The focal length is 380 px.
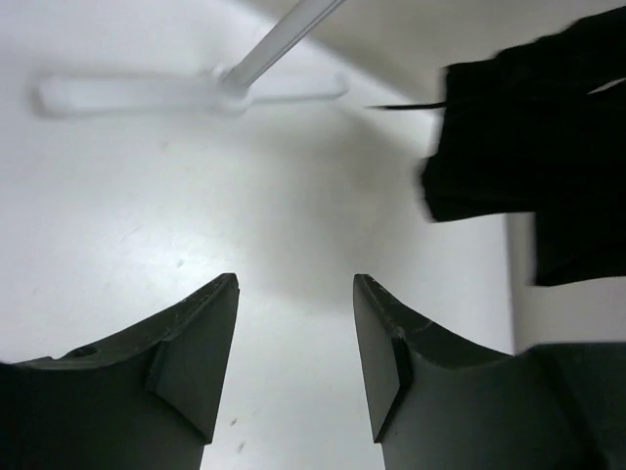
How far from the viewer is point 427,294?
599mm

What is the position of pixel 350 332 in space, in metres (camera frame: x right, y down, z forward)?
(0.046, 0.120, 0.500)

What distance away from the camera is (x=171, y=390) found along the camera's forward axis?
3.22 inches

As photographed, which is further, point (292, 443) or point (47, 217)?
point (292, 443)

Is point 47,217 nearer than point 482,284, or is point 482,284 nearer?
point 47,217

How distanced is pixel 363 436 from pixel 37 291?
0.39 meters

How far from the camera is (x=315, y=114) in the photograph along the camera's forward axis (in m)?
0.53

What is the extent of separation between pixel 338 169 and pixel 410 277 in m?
0.20

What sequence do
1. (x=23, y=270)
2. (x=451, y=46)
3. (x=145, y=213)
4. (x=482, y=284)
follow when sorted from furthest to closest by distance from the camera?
1. (x=482, y=284)
2. (x=451, y=46)
3. (x=145, y=213)
4. (x=23, y=270)

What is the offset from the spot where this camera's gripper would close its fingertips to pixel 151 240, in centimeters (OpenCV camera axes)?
(-15.6, -1.6, 22.6)

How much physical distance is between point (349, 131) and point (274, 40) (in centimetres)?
23.4

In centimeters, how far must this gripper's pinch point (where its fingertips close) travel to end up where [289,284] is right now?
31.2

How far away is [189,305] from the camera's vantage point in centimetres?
10.8

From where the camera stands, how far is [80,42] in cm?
36.8

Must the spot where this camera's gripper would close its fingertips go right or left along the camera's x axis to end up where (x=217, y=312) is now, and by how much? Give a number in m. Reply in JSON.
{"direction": "left", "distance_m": 0.025}

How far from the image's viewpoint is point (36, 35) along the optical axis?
0.35 meters

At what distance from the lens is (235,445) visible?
0.39 m

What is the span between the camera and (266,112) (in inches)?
18.87

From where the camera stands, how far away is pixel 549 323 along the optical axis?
0.72 m

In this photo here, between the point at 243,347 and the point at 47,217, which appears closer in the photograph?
the point at 47,217

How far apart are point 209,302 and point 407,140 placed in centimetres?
58.2

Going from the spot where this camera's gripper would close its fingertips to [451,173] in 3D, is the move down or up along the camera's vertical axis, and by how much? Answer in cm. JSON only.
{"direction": "up", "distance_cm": 8.2}

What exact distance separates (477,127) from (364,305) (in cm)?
29.8

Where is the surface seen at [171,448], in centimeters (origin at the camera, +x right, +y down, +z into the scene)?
(-3.1, 4.5, 8.3)

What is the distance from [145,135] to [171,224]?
0.10 metres

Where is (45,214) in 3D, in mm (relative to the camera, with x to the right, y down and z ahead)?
(-235, -22, 329)

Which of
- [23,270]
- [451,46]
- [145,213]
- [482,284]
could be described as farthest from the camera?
[482,284]
